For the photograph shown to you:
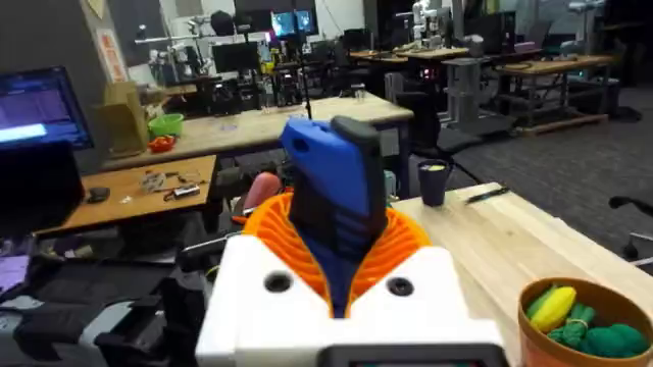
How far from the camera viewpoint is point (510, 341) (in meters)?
0.540
